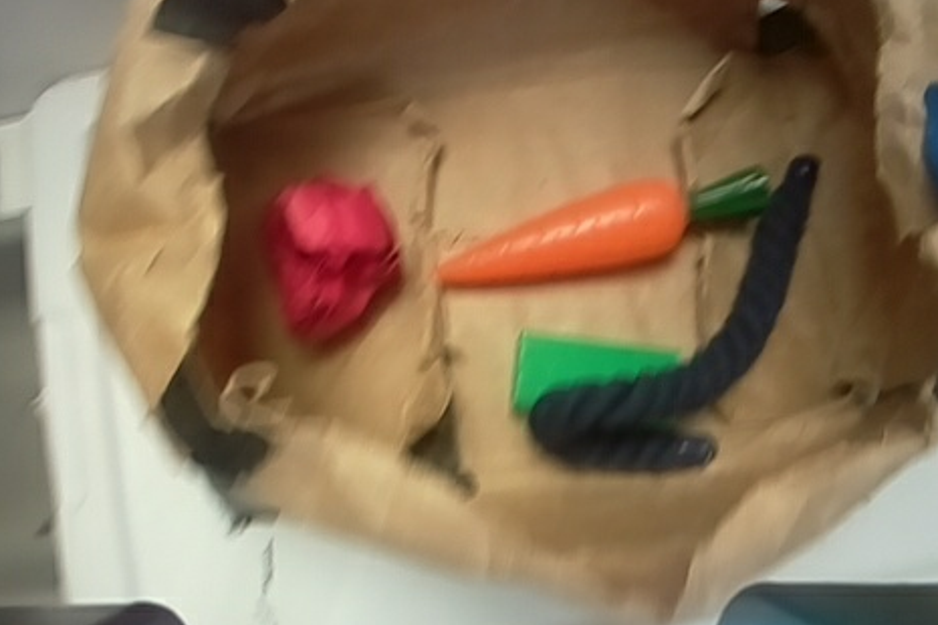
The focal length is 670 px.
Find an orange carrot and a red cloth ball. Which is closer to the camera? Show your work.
Orange carrot: at (622, 226), depth ≈ 24.9 cm
Red cloth ball: at (331, 236), depth ≈ 22.2 cm
Depths: 22.2 < 24.9
Answer: red cloth ball
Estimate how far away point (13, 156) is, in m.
0.289
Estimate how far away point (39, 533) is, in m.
0.324
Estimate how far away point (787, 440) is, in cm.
25.4
